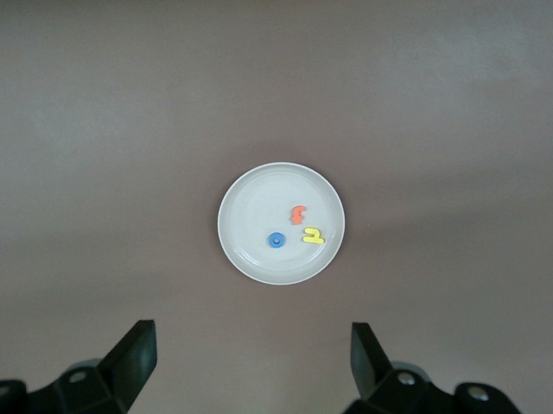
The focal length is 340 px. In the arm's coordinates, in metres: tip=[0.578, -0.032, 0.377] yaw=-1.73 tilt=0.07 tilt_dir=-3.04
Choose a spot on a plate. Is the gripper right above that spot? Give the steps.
Plate: at (281, 220)
Spot straight below the gripper: (265, 202)
Offset right in the image ≈ 0.025 m
Offset up in the image ≈ -0.029 m
Image right, in the arm's axes = (cos(yaw), sin(yaw)) = (cos(-1.73), sin(-1.73)) = (-0.159, -0.987)
Image up, in the arm's axes = (-sin(yaw), cos(yaw)) = (0.987, -0.159)
Move = offset right * image right + offset up * image up = 0.025 * (-0.159, -0.987) + (-0.029) * (0.987, -0.159) = (-0.033, -0.020) m
New position = tip + move = (0.578, -0.032) + (-0.033, -0.020) = (0.545, -0.052) m
Length of the move = sqrt((-0.033)^2 + (-0.020)^2) = 0.039 m
Lined up (within 0.02 m)? 0.039 >= 0.02, so no
